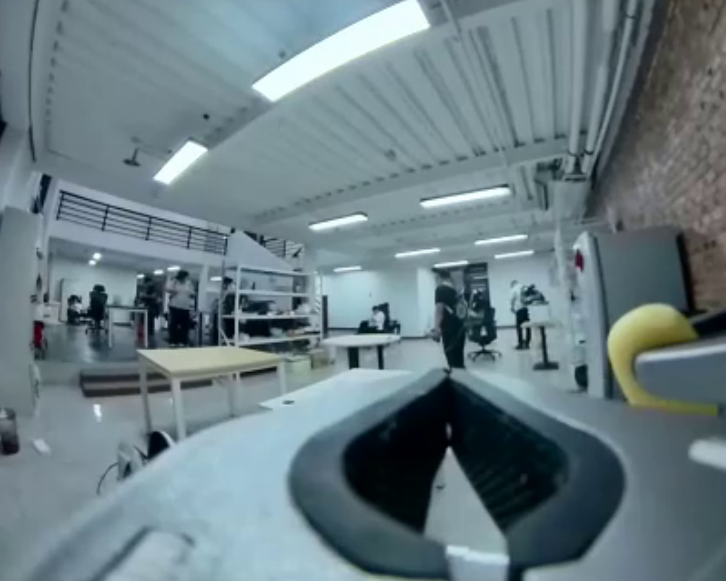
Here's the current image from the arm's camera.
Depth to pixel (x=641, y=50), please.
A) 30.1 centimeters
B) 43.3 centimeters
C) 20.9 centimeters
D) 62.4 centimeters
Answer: D) 62.4 centimeters
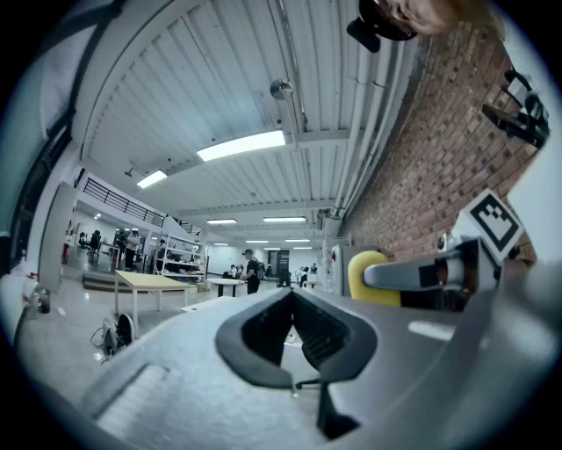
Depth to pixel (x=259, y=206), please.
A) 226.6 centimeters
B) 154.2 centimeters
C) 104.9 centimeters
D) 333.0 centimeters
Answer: D) 333.0 centimeters
